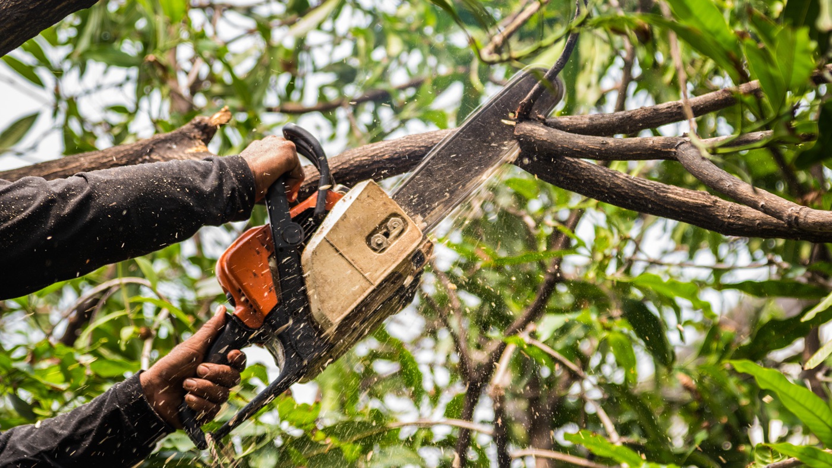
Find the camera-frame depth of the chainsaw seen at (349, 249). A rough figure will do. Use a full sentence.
Along the camera's viewing axis, the chainsaw seen at (349, 249) is 36 in out.
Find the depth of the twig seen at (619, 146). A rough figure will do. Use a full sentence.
Along the camera's viewing axis, the twig seen at (619, 146) is 35 in out.
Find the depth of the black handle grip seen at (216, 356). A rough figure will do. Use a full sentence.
Along the camera's viewing axis, the black handle grip seen at (216, 356) is 38 in out.
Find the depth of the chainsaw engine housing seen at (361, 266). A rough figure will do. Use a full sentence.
Along the camera's viewing axis, the chainsaw engine housing seen at (361, 266) is 36 in out.
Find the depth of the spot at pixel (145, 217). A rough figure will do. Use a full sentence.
Along the camera's viewing axis, the spot at pixel (145, 217) is 33 in out.
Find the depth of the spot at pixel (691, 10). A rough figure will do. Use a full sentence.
Along the camera's viewing axis, the spot at pixel (691, 10) is 27 in out.
